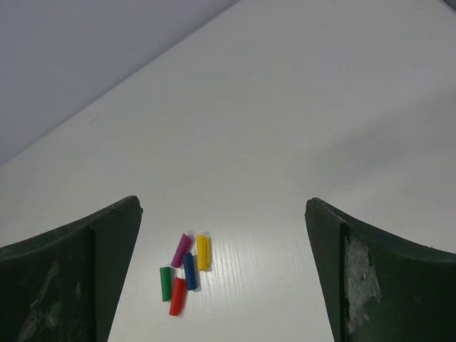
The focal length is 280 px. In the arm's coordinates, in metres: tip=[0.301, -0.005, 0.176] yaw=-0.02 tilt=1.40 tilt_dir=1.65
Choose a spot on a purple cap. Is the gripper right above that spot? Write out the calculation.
Purple cap: at (186, 242)
Where the gripper would land: (313, 255)
Offset right in the picture ≈ -0.154 m
Offset up in the picture ≈ 0.028 m
Picture right, in the arm's axes = (cos(yaw), sin(yaw)) = (cos(-0.02), sin(-0.02)) = (1.000, -0.020)
Picture up, in the arm's axes = (-sin(yaw), cos(yaw)) = (0.020, 1.000)
Move = offset right × picture right + offset up × picture up = -0.154 × (1.000, -0.020) + 0.028 × (0.020, 1.000) = (-0.153, 0.031) m
New position = tip + move = (0.301, -0.005) + (-0.153, 0.031) = (0.148, 0.026) m
Distance to move = √((-0.153)² + 0.031²) = 0.156 m
Lined up (within 0.02 m)? 0.156 ≥ 0.02, so no
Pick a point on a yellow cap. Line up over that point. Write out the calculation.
Yellow cap: at (203, 241)
Where the gripper would land: (313, 255)
Offset right in the picture ≈ -0.128 m
Offset up in the picture ≈ 0.026 m
Picture right, in the arm's axes = (cos(yaw), sin(yaw)) = (cos(-0.02), sin(-0.02)) = (1.000, -0.020)
Picture up, in the arm's axes = (-sin(yaw), cos(yaw)) = (0.020, 1.000)
Move = offset right × picture right + offset up × picture up = -0.128 × (1.000, -0.020) + 0.026 × (0.020, 1.000) = (-0.127, 0.029) m
New position = tip + move = (0.301, -0.005) + (-0.127, 0.029) = (0.174, 0.024) m
Distance to move = √((-0.127)² + 0.029²) = 0.130 m
Already lined up (within 0.02 m)? 0.130 ≥ 0.02, so no
